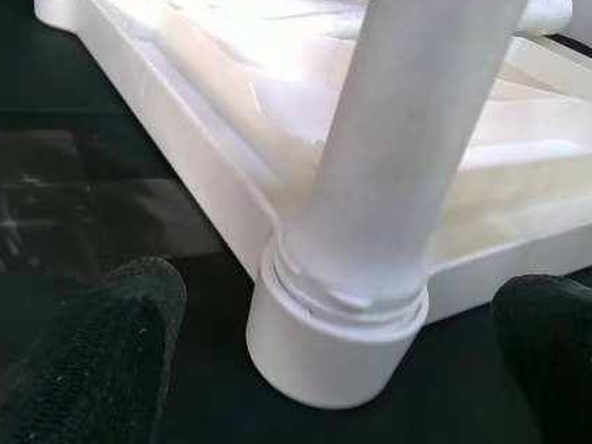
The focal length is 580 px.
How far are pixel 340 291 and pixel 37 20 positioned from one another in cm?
31.3

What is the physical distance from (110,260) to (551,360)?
6.12 inches

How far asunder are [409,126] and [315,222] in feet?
0.127

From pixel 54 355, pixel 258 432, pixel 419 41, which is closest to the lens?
pixel 54 355

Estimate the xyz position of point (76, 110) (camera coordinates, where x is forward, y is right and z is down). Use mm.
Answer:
(278, -109, -55)

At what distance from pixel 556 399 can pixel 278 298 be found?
3.43 inches

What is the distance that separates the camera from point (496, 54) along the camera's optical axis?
12.4cm

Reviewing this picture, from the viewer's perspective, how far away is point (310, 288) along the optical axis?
0.153m

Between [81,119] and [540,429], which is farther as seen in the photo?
[81,119]

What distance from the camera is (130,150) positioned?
0.853 ft

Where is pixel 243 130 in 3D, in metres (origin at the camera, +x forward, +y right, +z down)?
(0.250, -0.024, -0.040)

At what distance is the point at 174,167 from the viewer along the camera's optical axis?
254 millimetres

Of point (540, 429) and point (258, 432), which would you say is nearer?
point (540, 429)

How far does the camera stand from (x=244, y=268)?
211 millimetres

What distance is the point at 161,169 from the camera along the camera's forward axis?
9.95 inches

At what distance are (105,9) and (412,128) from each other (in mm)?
257

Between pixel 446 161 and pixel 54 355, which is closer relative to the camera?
pixel 54 355

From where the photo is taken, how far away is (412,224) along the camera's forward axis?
0.472 ft

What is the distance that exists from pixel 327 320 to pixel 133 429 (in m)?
0.084

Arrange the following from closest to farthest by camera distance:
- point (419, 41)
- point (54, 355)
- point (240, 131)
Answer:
point (54, 355)
point (419, 41)
point (240, 131)

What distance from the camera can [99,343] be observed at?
0.234 ft

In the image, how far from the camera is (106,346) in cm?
7.1

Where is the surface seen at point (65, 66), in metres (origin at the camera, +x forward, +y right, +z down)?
(0.315, -0.130, -0.087)
